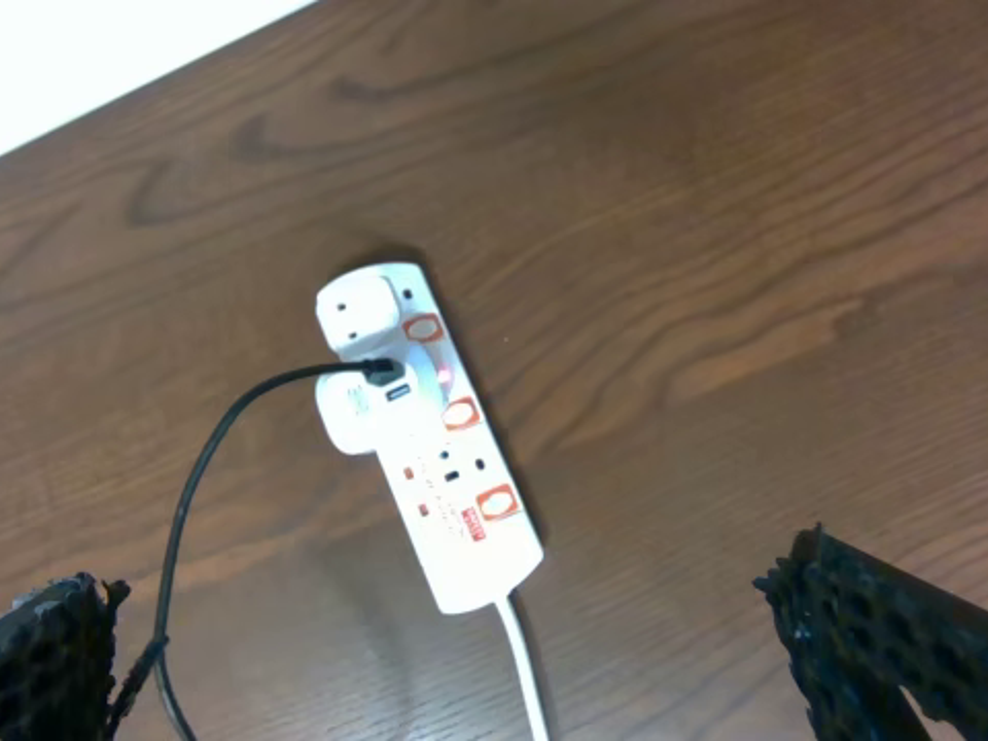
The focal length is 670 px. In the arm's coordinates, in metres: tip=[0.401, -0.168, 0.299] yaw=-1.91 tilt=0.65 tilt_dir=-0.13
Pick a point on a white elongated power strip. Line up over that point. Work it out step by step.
White elongated power strip: at (406, 414)
Spot straight below the gripper: (503, 534)
Offset right in the image ~ -0.049 m
Offset up in the image ~ 0.062 m
Image right, in the arm's axes = (cos(yaw), sin(yaw)) = (cos(-1.91), sin(-1.91)) = (-0.333, -0.943)
Image up, in the arm's axes = (-sin(yaw), cos(yaw)) = (0.943, -0.333)
Move = offset right * image right + offset up * image up = -0.049 * (-0.333, -0.943) + 0.062 * (0.943, -0.333) = (0.075, 0.026) m
Target = tip + move = (0.401, -0.168) + (0.075, 0.026) = (0.476, -0.142) m
Distance to move = sqrt(0.075**2 + 0.026**2) = 0.079 m
Already lined up (within 0.02 m)? 0.079 >= 0.02, so no
